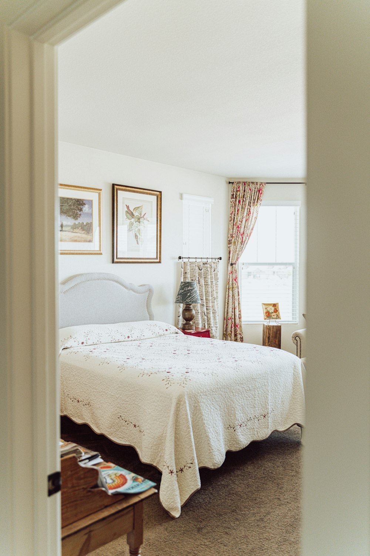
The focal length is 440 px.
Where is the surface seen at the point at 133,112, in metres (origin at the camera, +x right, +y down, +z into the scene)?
(-0.42, -1.34, 3.52)

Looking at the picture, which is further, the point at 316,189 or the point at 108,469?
the point at 108,469

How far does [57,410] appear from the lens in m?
1.12

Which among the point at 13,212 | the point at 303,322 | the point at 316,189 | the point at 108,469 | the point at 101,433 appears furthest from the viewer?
the point at 303,322

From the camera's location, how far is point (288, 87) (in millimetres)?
3012

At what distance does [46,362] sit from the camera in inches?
43.1

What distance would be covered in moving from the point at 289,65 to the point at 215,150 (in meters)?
2.03

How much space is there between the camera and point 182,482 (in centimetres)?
249

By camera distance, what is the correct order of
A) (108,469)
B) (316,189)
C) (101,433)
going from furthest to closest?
(101,433), (108,469), (316,189)

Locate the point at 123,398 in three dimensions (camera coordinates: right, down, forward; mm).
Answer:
(-409, 792, 2875)

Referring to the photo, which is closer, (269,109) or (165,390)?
(165,390)

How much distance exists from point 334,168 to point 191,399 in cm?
224

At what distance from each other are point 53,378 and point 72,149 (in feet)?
12.4

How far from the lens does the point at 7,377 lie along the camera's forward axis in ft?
3.53

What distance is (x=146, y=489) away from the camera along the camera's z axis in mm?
1563

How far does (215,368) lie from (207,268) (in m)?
2.78

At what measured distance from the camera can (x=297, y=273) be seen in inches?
247

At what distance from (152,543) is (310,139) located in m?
2.29

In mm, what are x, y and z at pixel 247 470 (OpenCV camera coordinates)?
(440, 1360, 3078)

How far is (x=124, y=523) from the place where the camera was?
1.48 meters

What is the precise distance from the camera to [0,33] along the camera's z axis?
3.54 feet

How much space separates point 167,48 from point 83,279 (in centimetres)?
257

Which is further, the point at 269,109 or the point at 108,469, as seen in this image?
the point at 269,109
